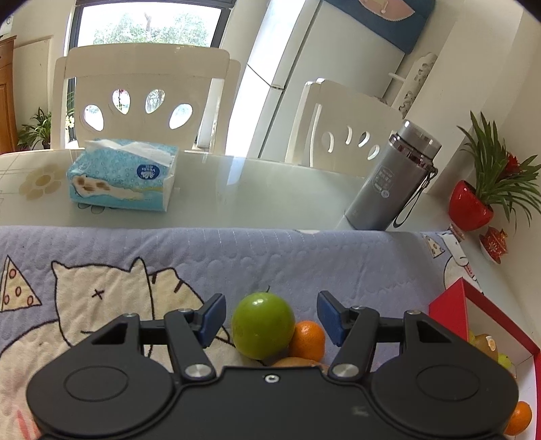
Q: Compute the depth of the spot at [305, 24] in camera coordinates.
[1] 7 inches
[2] 53 inches
[3] 26 inches
[4] 13 inches
A: 3
Q: Please tell me whether the spot at [280, 120] or the spot at [469, 291] is farther from the camera.
[1] the spot at [280, 120]
[2] the spot at [469, 291]
A: 1
Q: Could you estimate how far the spot at [354, 300] is from the camera?
[1] 20 inches
[2] 5 inches
[3] 3 inches
[4] 10 inches
A: 4
Q: What's the camera depth reading for the spot at [128, 292]?
[1] 12 inches
[2] 7 inches
A: 2
Q: How far is the spot at [253, 335] from me, looking through this camera?
[1] 3 inches
[2] 2 inches
[3] 4 inches
[4] 7 inches
A: 4
Q: Depth of the spot at [271, 108] from the viewer?
[1] 37 inches
[2] 78 inches
[3] 167 inches
[4] 17 inches
A: 1
Q: Straight-line distance, the spot at [469, 291] to the spot at [280, 120]?
[1] 70 inches
[2] 20 inches
[3] 37 inches
A: 3
Q: I need the actual distance from the spot at [271, 108] to the spot at [128, 292], not the on-screen one.
[1] 25 inches
[2] 37 inches
A: 2
